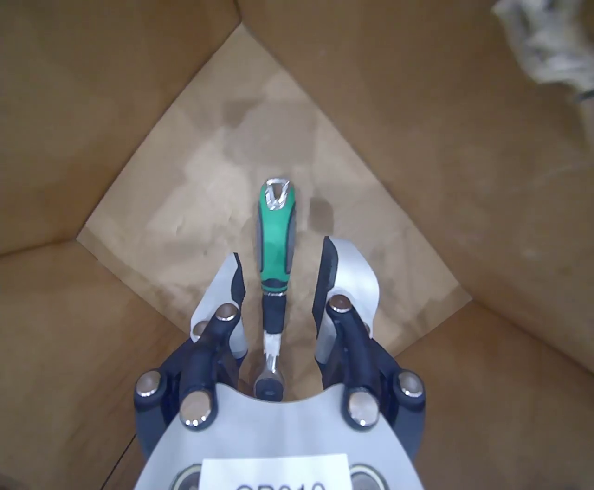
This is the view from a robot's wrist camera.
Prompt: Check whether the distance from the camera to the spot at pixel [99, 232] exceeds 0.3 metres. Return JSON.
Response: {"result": false}

